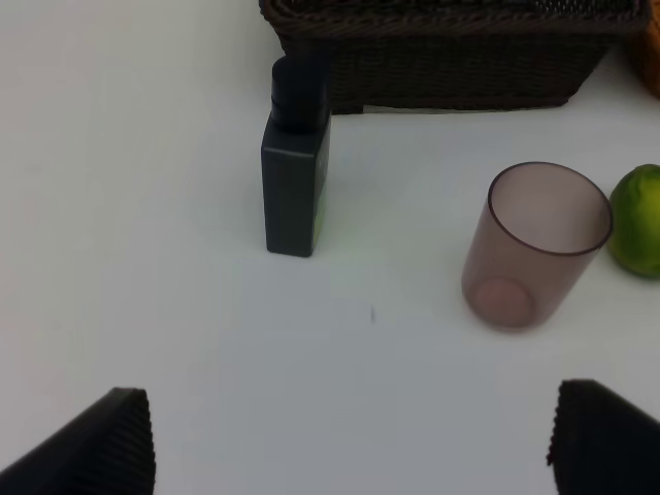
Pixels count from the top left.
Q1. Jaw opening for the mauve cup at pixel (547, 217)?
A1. 6.6 cm.

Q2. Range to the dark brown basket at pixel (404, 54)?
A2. 48.7 cm.

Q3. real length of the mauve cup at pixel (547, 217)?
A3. 10.7 cm.

